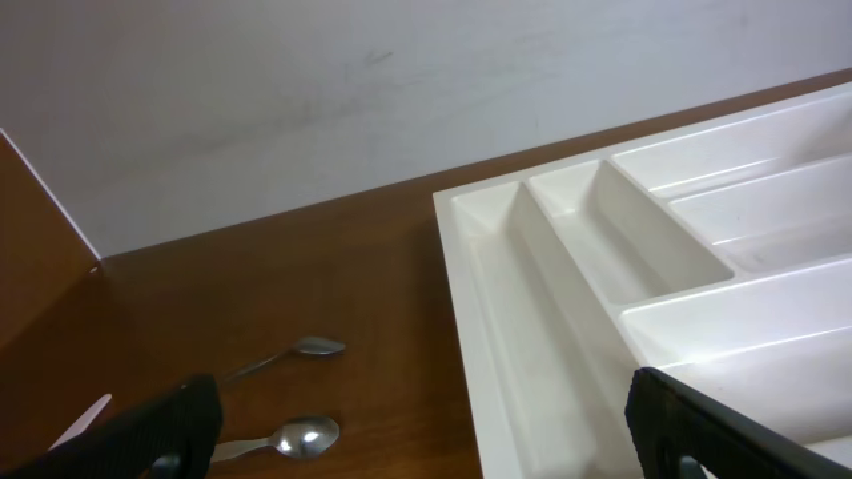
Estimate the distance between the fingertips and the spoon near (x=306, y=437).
8.8 in
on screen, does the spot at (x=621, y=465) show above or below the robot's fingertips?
below
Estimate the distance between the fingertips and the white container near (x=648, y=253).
12.6 in
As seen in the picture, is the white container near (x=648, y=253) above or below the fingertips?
above
